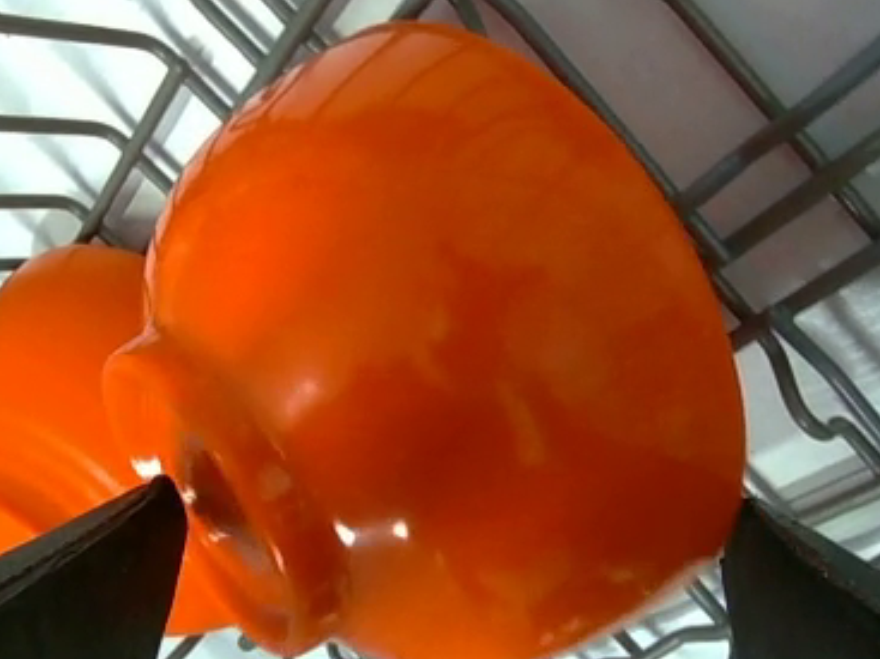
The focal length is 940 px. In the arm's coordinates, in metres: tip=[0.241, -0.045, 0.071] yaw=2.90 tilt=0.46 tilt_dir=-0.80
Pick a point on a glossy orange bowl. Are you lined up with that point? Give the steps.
Glossy orange bowl: at (425, 379)
Where the gripper would land: (450, 510)
Gap right in the picture ~ 0.002 m
Gap up in the picture ~ 0.031 m
Picture right, in the arm's axes = (cos(yaw), sin(yaw)) = (cos(2.90), sin(2.90)) = (-0.971, 0.239)
Picture up, in the arm's axes = (-sin(yaw), cos(yaw)) = (-0.239, -0.971)
Move = gap right * picture right + gap up * picture up = 0.002 * (-0.971, 0.239) + 0.031 * (-0.239, -0.971) = (-0.009, -0.030) m
Goal = tip + move = (0.241, -0.045) + (-0.009, -0.030) = (0.232, -0.075) m
Distance to move = sqrt((-0.009)**2 + (-0.030)**2) = 0.031 m
Lined up (within 0.02 m)? 0.031 >= 0.02, so no
